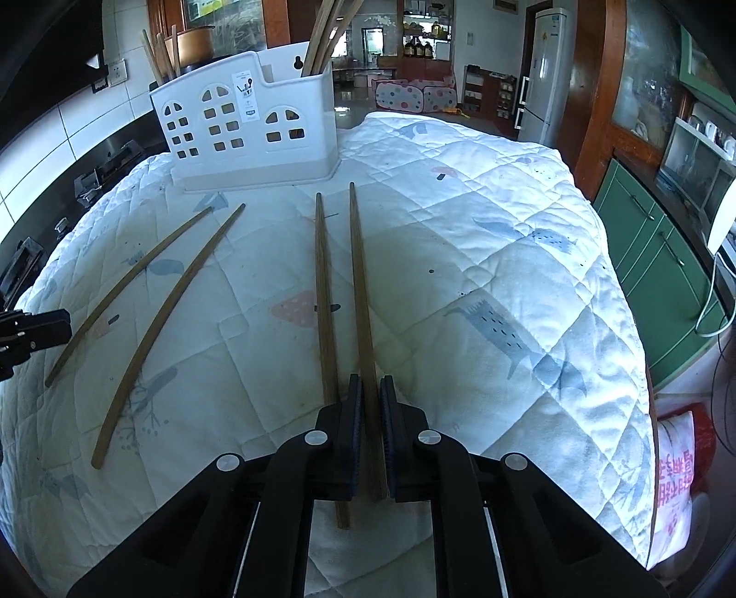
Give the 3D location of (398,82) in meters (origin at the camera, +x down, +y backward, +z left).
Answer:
(-3.101, -2.855, -0.430)

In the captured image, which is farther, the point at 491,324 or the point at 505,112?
the point at 505,112

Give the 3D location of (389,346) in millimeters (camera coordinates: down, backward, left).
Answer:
(17, -143, -12)

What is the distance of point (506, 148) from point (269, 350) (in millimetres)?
360

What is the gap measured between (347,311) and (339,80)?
5.358 meters

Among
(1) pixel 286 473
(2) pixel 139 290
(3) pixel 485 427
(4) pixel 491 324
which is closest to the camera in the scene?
(1) pixel 286 473

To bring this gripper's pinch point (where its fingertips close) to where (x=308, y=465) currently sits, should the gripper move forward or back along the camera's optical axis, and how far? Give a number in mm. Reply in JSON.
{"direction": "back", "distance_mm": 62}

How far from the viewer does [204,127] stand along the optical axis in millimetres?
200

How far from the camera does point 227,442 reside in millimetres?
113

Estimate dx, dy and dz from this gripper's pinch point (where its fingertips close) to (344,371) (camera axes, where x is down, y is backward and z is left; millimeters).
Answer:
(-8, -5, 12)

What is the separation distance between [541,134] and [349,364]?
192.6 cm

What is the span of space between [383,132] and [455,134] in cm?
9.5

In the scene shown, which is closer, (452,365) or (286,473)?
(286,473)

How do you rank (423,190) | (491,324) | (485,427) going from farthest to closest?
(423,190) → (491,324) → (485,427)

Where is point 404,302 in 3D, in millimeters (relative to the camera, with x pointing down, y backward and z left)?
(-6, -159, -21)

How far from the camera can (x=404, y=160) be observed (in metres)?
0.275

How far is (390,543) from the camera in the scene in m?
0.087

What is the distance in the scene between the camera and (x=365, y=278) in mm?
170

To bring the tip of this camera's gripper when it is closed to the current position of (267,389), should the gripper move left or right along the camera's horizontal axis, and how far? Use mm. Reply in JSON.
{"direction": "left", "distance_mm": 50}

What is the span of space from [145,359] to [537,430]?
0.745 feet

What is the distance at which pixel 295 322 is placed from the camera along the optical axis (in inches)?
6.05

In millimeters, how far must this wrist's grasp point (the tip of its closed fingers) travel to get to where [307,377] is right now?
31

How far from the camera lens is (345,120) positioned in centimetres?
273.0

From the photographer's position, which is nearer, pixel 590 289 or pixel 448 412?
pixel 448 412

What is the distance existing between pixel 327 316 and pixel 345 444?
86mm

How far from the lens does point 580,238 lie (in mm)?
189

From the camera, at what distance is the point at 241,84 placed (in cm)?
16.6
